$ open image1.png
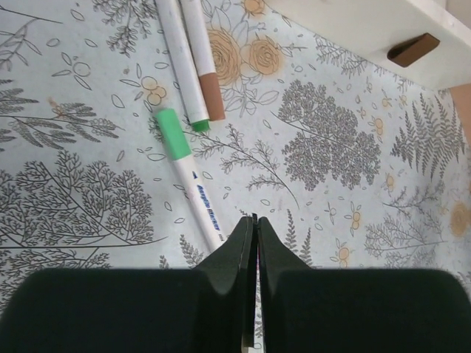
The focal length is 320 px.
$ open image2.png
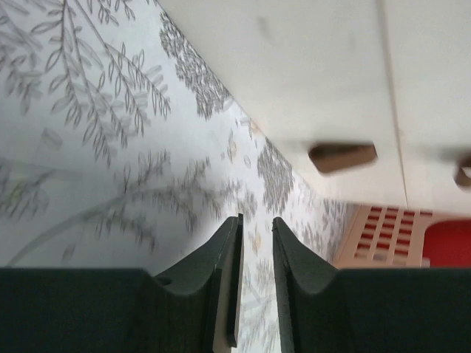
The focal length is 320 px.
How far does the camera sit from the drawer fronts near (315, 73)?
5.0 in.
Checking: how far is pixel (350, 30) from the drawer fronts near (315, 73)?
1.0 in.
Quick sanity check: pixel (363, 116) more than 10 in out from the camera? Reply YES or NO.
NO.
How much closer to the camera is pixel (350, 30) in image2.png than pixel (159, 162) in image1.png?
4.0 in.
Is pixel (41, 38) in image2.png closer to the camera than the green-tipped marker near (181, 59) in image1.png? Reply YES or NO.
YES.
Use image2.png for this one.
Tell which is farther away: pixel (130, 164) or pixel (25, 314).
Pixel (130, 164).
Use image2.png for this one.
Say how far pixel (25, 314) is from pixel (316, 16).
4.2 in.
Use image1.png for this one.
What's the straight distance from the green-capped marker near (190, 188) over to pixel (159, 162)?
1.0 in.
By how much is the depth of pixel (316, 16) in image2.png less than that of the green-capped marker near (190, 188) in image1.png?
4.3 in.
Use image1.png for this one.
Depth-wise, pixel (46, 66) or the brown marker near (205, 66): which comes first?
Pixel (46, 66).
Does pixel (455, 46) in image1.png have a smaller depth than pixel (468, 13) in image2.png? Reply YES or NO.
NO.
